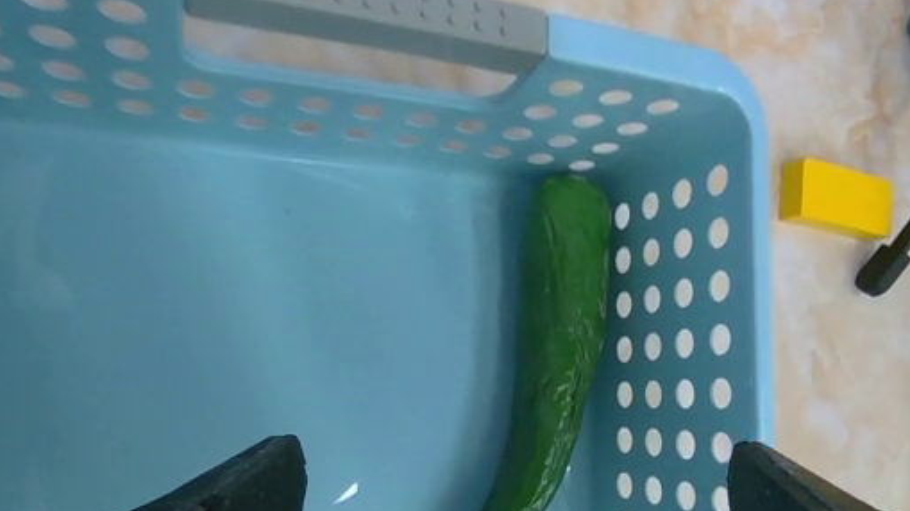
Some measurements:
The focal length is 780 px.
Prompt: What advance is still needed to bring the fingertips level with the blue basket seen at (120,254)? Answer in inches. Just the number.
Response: 3.3

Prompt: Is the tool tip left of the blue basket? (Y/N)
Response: N.

